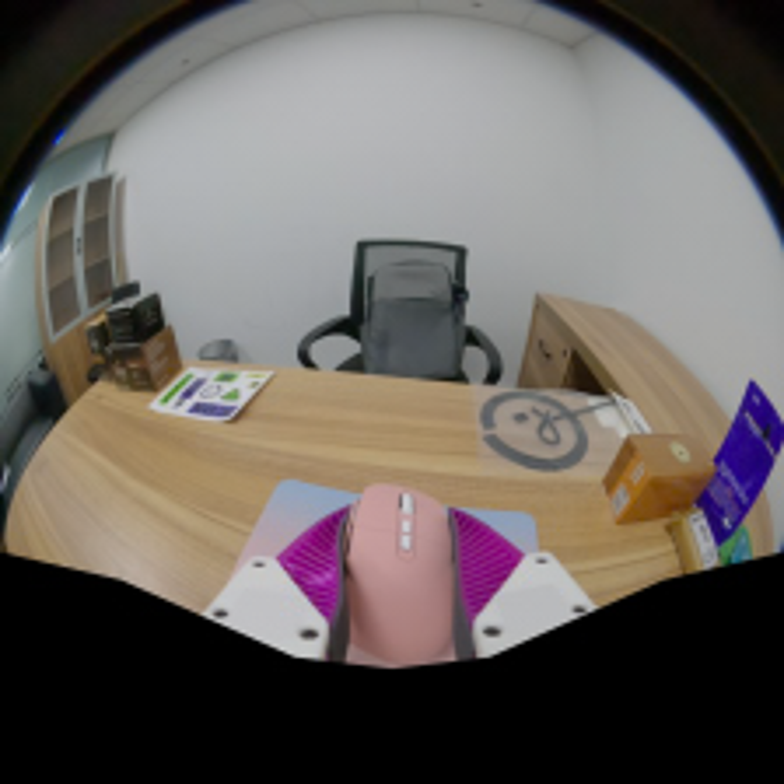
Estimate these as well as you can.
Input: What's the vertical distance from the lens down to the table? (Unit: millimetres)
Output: 250
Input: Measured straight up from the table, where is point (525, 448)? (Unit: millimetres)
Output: 0
